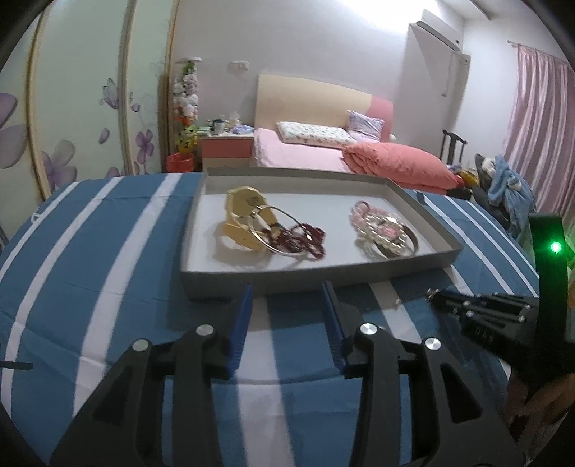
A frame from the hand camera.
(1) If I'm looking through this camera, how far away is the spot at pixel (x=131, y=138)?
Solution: 1.11 metres
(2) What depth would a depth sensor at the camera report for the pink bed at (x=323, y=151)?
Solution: 1.63 metres
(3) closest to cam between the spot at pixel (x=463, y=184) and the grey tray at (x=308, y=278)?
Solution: the grey tray at (x=308, y=278)
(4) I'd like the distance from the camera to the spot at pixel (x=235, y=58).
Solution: 1.52 metres
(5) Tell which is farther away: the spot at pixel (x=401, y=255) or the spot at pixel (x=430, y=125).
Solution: the spot at pixel (x=430, y=125)
